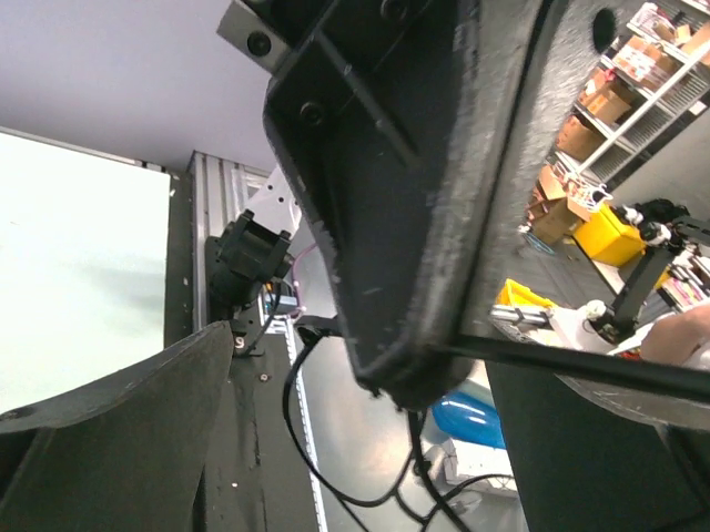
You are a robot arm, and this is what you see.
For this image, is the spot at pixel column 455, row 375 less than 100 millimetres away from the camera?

yes

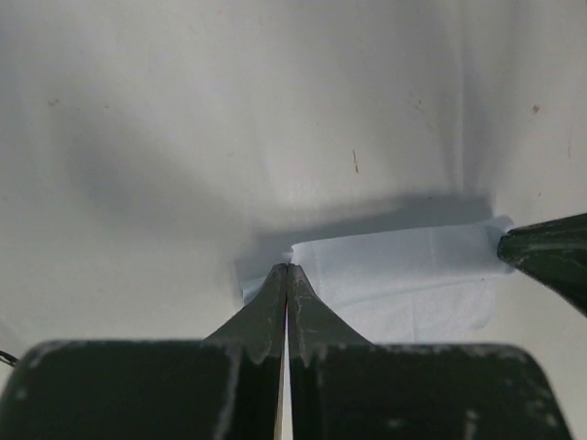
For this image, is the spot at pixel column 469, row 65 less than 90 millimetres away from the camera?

no

